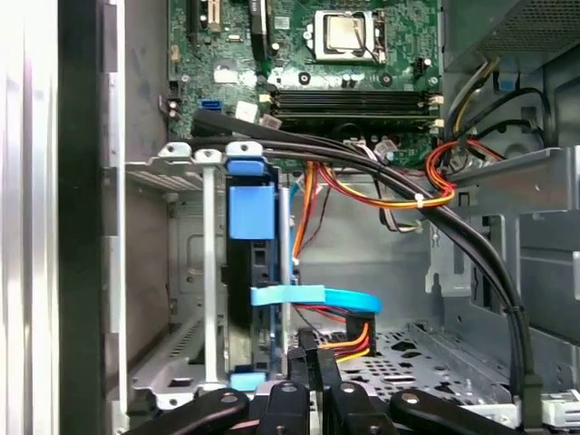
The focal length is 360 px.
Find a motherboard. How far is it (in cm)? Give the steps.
Position in the image: (341, 70)
Opposite edges: (169, 83), (439, 83)
Apparent size = 439 − 169 = 270 px
Actual size ≈ 23.9 cm
Distance from the camera = focal length × actual size / apparent size = 360 × 23.9 / 270 = 31.9 cm
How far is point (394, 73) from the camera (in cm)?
32.4
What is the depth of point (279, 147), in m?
0.247
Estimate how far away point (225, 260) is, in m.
0.182
